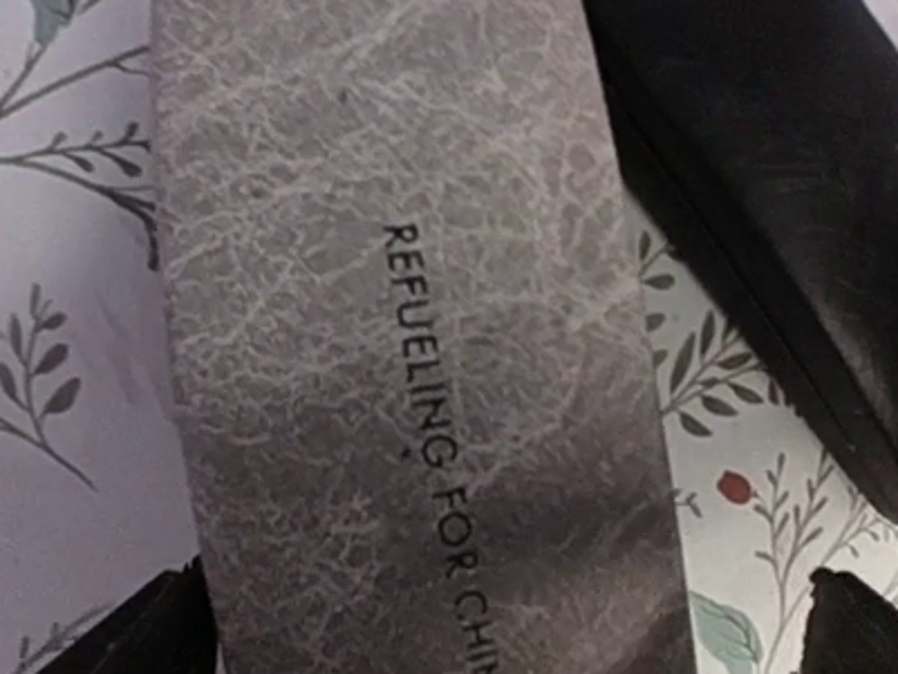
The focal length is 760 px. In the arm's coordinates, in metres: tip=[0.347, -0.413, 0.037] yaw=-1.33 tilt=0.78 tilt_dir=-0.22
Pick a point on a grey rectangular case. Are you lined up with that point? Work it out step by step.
Grey rectangular case: pixel (388, 339)
Spot straight below the gripper: (507, 622)
Gap right in the picture ≈ -0.017 m
Gap up in the picture ≈ 0.038 m
Picture right, in the arm's axes = (cos(yaw), sin(yaw)) = (cos(-1.33), sin(-1.33)) = (0.238, -0.971)
Picture up, in the arm's axes = (-sin(yaw), cos(yaw)) = (0.971, 0.238)
Move = gap right × picture right + gap up × picture up = -0.017 × (0.238, -0.971) + 0.038 × (0.971, 0.238) = (0.033, 0.026) m
Goal = tip + move = (0.347, -0.413) + (0.033, 0.026) = (0.380, -0.387) m
Length of the move = √(0.033² + 0.026²) = 0.042 m
Lined up (within 0.02 m)? 0.042 ≥ 0.02, so no
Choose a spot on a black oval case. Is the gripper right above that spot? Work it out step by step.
Black oval case: pixel (814, 189)
Spot straight below the gripper: (507, 622)
Gap right in the picture ≈ 0.057 m
Gap up in the picture ≈ 0.066 m
Picture right, in the arm's axes = (cos(yaw), sin(yaw)) = (cos(-1.33), sin(-1.33)) = (0.238, -0.971)
Picture up, in the arm's axes = (-sin(yaw), cos(yaw)) = (0.971, 0.238)
Move = gap right × picture right + gap up × picture up = 0.057 × (0.238, -0.971) + 0.066 × (0.971, 0.238) = (0.078, -0.040) m
Goal = tip + move = (0.347, -0.413) + (0.078, -0.040) = (0.425, -0.453) m
Length of the move = √(0.078² + (-0.040)²) = 0.088 m
Lined up (within 0.02 m)? 0.088 ≥ 0.02, so no
